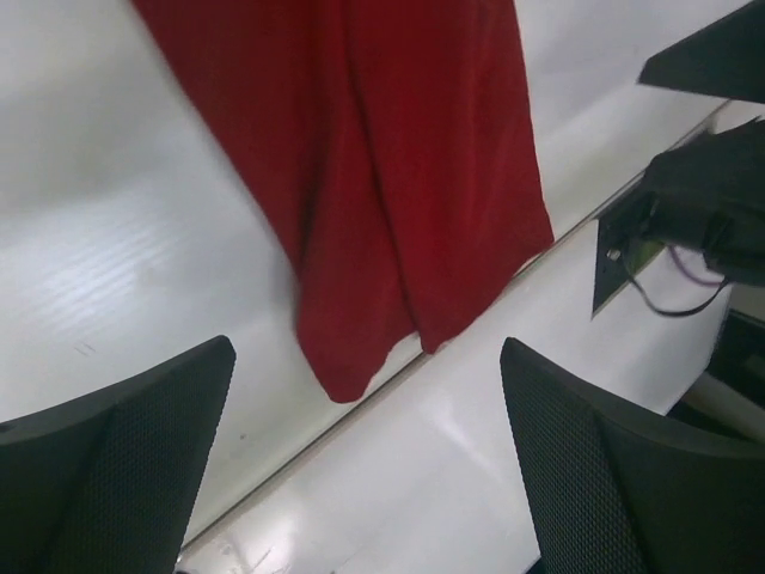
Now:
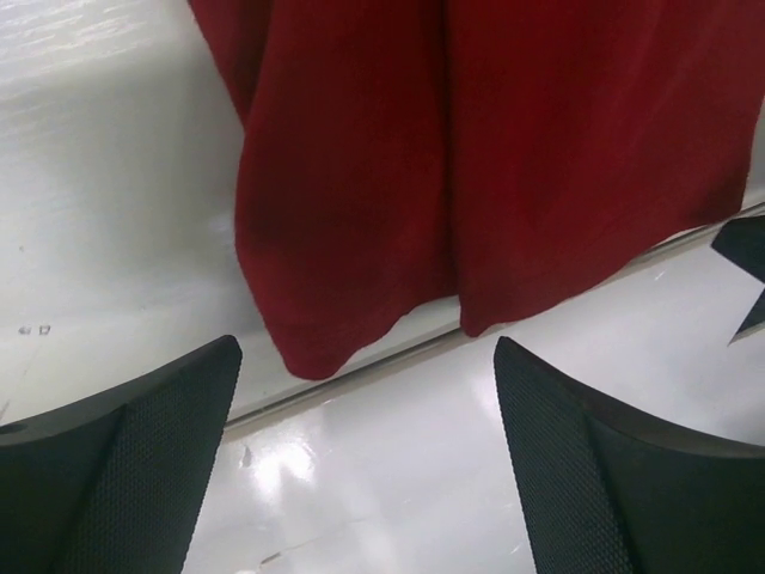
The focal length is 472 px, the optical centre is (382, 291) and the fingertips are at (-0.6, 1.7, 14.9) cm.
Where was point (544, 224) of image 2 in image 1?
[453, 276]
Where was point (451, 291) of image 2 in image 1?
[412, 328]
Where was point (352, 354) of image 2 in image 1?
[369, 379]
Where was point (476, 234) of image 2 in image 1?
[420, 292]
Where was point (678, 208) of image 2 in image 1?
[520, 248]
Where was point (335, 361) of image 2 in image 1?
[360, 386]
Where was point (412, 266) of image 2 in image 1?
[390, 318]
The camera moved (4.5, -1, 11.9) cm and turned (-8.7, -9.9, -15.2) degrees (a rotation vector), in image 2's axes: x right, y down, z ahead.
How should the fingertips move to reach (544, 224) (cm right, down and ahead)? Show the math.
Match in image 1: (453, 276)
Lens distortion: small, but the parallax is too slight for a reliable depth
Depth ~ 17.0 cm
Right of the camera = (x - centre x) * depth / focal length = (544 - 382) * 17.0 / 472 = 5.8 cm
Down from the camera = (y - centre y) * depth / focal length = (224 - 291) * 17.0 / 472 = -2.4 cm
Offset = (right, down, depth) - fingertips = (5.8, -2.4, 17.0) - (-0.6, 1.7, 14.9) = (6.4, -4.1, 2.1) cm
Is that point where the fingertips would close? no
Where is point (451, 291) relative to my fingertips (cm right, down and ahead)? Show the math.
Match in image 1: (412, 328)
Lens distortion: small
Without the rotation = (412, 328) rotated by (8.7, 9.9, 15.2) degrees = (493, 275)
Disparity in x = 493 - 451 = 42 px
Pixels from centre = 493 - 382 = 111 px
Depth = (focal length * move right - pixels from centre * move ahead) / disparity = (472 * 4.5 - 111 * 11.9) / 42 = (2124 - 1320.9) / 42 = 803.1 / 42 = 19.1 cm
Right of the camera = (x - centre x) * depth / focal length = (451 - 382) * 19.1 / 472 = 2.8 cm
Down from the camera = (y - centre y) * depth / focal length = (291 - 291) * 19.1 / 472 = 0.0 cm
Offset = (right, down, depth) - fingertips = (2.8, 0.0, 19.1) - (-0.6, 1.7, 14.9) = (3.4, -1.7, 4.2) cm
Is that point where the fingertips would close? no
